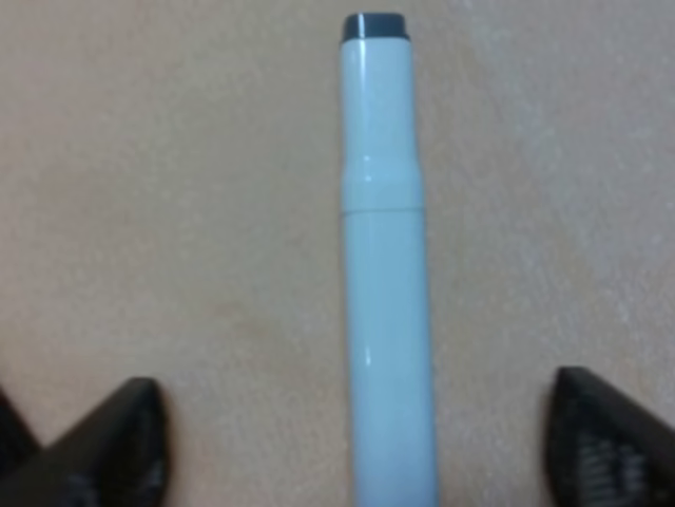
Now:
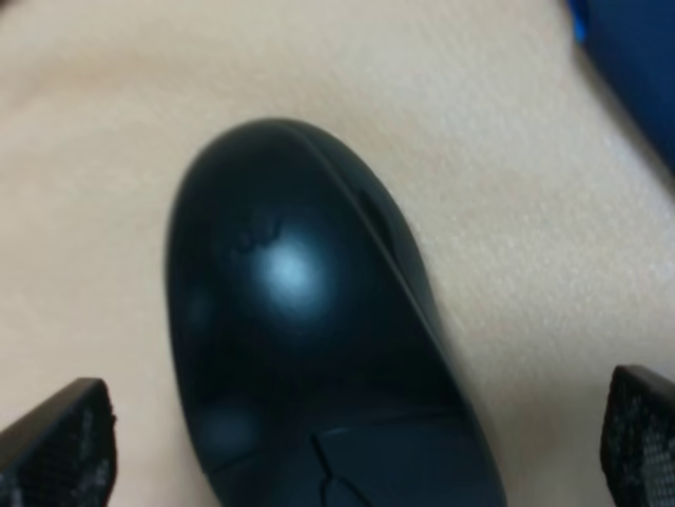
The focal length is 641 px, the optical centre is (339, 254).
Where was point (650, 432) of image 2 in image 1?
on the gripper
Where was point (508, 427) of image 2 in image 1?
out of view
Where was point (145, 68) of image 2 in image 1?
out of view
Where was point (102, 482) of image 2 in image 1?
on the gripper
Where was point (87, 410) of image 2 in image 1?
on the gripper
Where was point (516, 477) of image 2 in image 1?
out of view
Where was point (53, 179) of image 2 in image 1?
out of view
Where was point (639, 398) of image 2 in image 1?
on the gripper
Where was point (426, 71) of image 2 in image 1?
out of view
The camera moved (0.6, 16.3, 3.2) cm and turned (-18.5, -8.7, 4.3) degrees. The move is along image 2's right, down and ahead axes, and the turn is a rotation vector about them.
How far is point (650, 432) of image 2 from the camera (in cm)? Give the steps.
In image 1: it moves with the camera, so can't triangulate
Depth by eye ≈ 9.8 cm
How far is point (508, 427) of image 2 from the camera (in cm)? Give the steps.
In image 1: out of view, so can't triangulate
Depth by eye ≈ 15.5 cm
